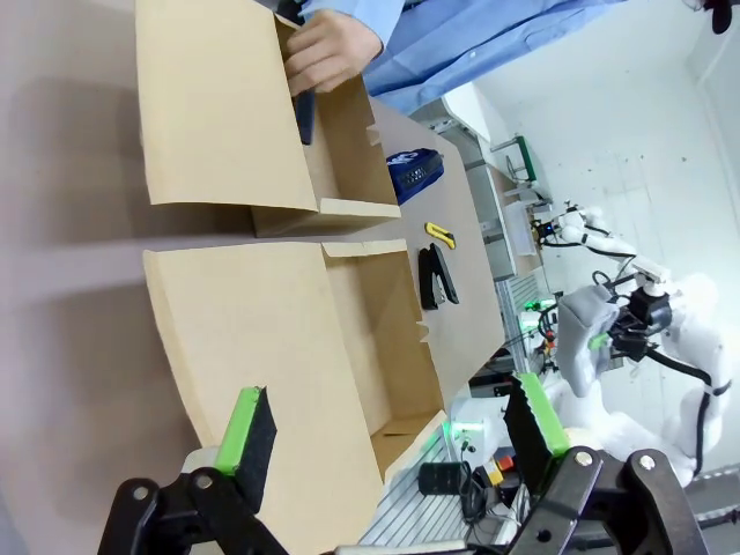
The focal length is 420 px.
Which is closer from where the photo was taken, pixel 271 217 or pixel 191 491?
pixel 191 491

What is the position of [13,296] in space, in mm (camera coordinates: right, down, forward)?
(-245, 9, 214)

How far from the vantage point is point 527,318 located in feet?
7.28

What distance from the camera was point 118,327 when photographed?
28.5 cm

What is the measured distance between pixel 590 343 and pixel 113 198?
25.89 inches

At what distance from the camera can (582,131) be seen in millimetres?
2744

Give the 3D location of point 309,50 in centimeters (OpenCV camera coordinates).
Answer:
(-6.5, -25.1, 40.1)

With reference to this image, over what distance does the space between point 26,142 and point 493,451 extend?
1.14 m

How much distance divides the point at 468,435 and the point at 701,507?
3.03 meters

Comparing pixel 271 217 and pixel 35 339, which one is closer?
pixel 35 339

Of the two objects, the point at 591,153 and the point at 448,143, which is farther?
the point at 591,153

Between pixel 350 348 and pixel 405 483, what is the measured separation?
18.37 inches

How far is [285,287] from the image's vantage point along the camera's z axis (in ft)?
1.01

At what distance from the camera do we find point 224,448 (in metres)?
0.10

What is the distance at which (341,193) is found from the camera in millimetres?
585

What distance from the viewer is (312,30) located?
396 millimetres

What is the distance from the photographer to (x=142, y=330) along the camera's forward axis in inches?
11.92

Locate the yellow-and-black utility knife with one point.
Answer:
[439,235]
